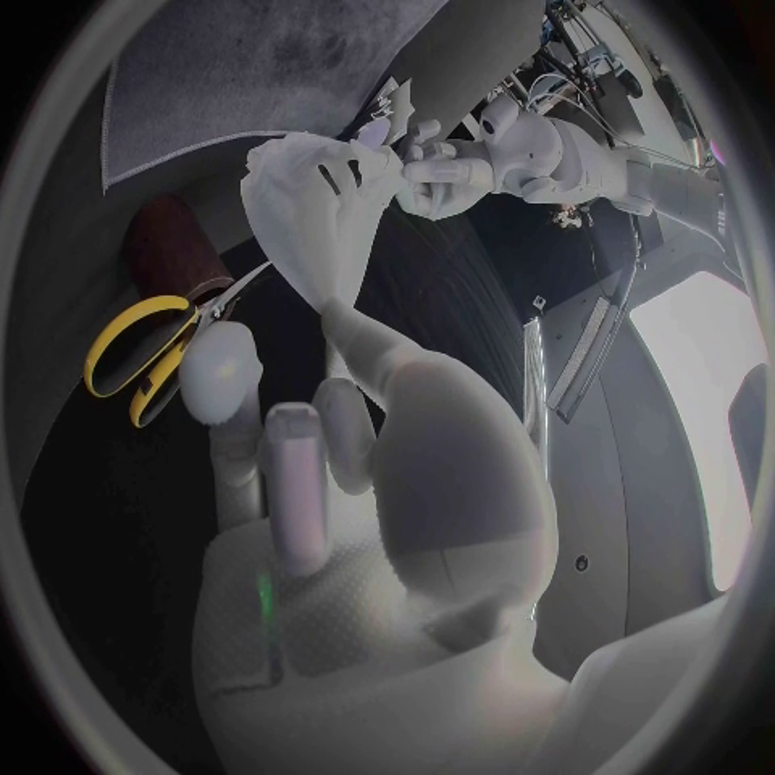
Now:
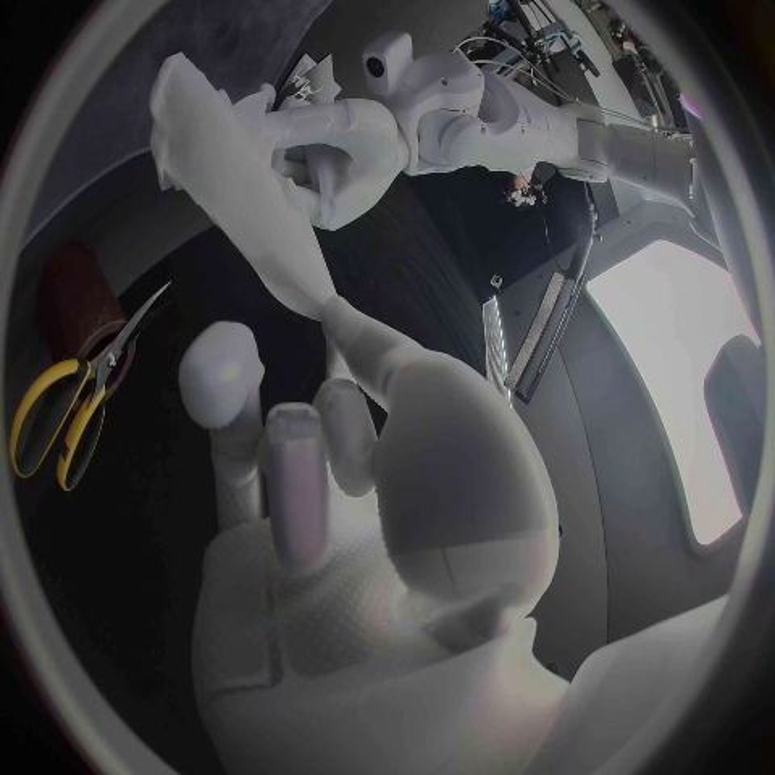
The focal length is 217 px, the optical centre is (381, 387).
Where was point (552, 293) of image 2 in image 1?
[597, 317]
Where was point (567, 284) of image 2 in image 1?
[611, 310]
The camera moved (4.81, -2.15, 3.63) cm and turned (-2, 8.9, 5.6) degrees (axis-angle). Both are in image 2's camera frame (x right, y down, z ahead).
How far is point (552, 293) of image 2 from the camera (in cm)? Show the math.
In image 1: (597, 317)
Lens distortion: too large to triangulate
Estimated depth: about 55.7 cm
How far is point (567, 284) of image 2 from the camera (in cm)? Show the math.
In image 1: (611, 310)
Lens distortion: too large to triangulate
Estimated depth: about 51.0 cm
